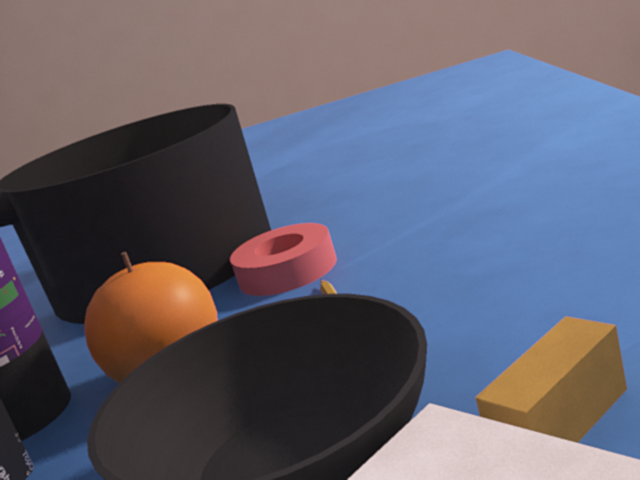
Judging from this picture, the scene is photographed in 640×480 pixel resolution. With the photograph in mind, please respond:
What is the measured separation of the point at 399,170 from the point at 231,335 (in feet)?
1.044

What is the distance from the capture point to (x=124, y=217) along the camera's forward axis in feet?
1.566

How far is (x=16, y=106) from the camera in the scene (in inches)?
121.70

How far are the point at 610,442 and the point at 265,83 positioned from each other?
278.9 centimetres

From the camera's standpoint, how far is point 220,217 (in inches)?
19.98

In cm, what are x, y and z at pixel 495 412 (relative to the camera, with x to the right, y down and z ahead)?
(5.8, 5.7, 26.3)

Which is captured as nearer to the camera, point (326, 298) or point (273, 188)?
point (326, 298)

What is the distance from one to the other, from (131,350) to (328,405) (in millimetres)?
100

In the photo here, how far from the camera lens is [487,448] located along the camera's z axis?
8.91 inches

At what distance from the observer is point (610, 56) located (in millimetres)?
2810

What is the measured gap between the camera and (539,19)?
2787 mm

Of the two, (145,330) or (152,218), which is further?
(152,218)

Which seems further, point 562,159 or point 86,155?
point 86,155

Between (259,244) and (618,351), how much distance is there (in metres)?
0.265

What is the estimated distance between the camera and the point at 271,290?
47.1 cm

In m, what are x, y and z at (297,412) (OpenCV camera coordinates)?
(-0.010, 0.073, 0.335)

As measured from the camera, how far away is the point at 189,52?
2.948 metres
